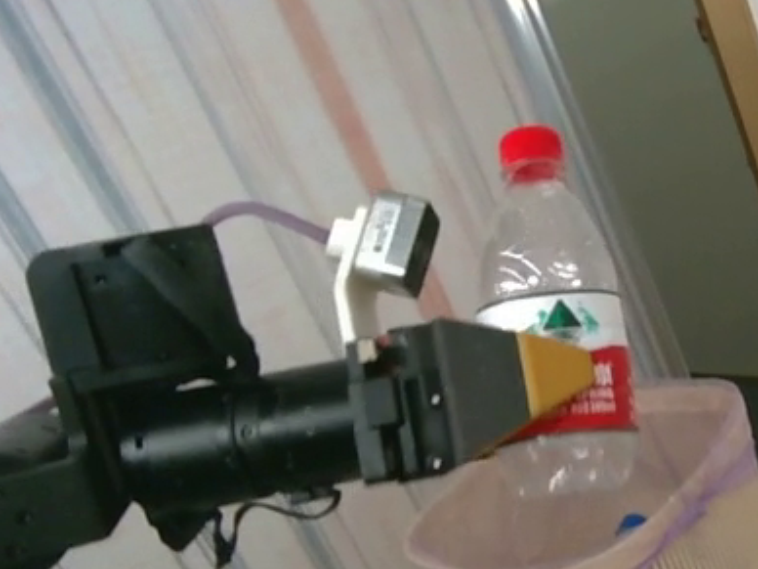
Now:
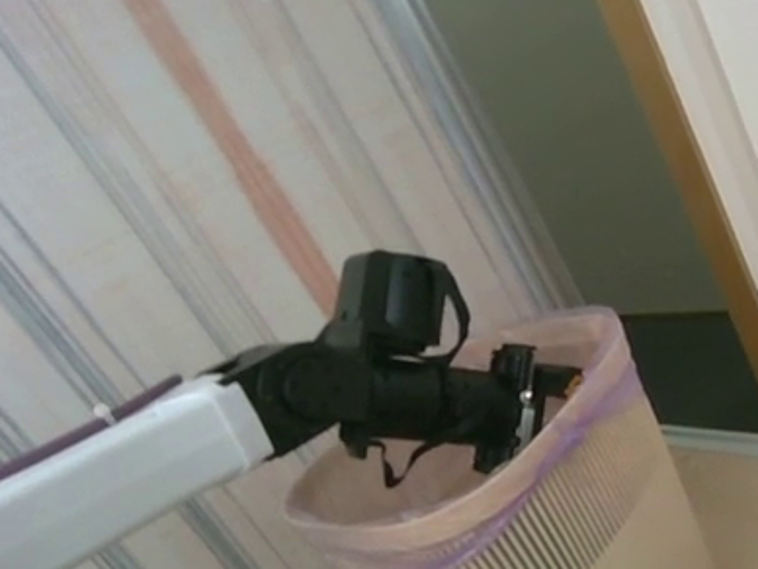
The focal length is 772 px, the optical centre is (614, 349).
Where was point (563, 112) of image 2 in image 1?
[662, 171]
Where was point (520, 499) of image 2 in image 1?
[643, 566]
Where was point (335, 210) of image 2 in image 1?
[464, 261]
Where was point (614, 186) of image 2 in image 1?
[706, 246]
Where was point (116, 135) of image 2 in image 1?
[283, 181]
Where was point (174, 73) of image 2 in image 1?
[339, 127]
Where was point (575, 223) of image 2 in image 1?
[663, 279]
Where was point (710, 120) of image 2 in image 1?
out of view
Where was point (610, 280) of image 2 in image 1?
[693, 338]
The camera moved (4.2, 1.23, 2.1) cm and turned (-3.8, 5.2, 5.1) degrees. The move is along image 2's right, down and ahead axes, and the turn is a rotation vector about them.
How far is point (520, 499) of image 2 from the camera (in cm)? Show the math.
Match in image 1: (643, 566)
Lens distortion: small
With the camera's turn undone = (643, 566) rotated by (3.8, -5.2, -5.1) degrees = (590, 511)
Shift in x = 590 - 520 = 70 px
Pixels from centre = 590 - 614 = -24 px
Depth = (focal length × move right - pixels from centre × move ahead) / shift = (772 × 4.2 - (-24) × 2.1) / 70 = (3242.4 - (-50.4)) / 70 = 3292.8 / 70 = 47.0 cm
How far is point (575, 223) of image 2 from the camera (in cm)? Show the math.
Match in image 1: (663, 279)
Lens distortion: small
With the camera's turn undone = (663, 279) rotated by (3.8, -5.2, -5.1) degrees = (584, 226)
Shift in x = 584 - 575 = 9 px, too small to triangulate
Depth by eye ≈ 326.5 cm
